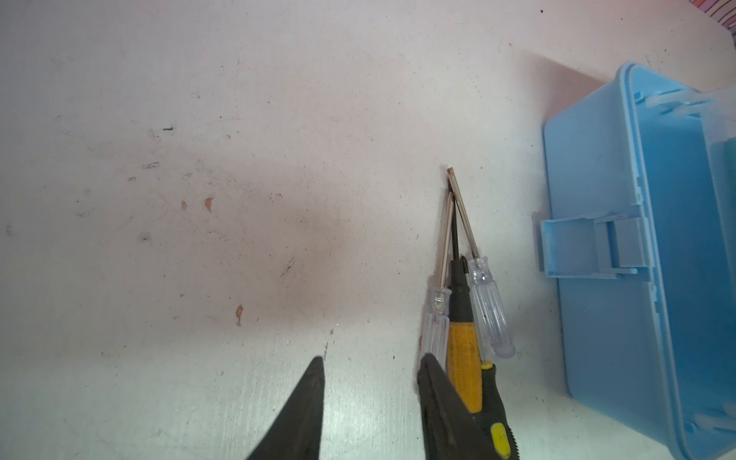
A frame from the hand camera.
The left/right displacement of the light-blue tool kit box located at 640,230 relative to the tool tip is 18.7 cm to the right.
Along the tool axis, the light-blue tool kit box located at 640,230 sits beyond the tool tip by 9.2 cm.
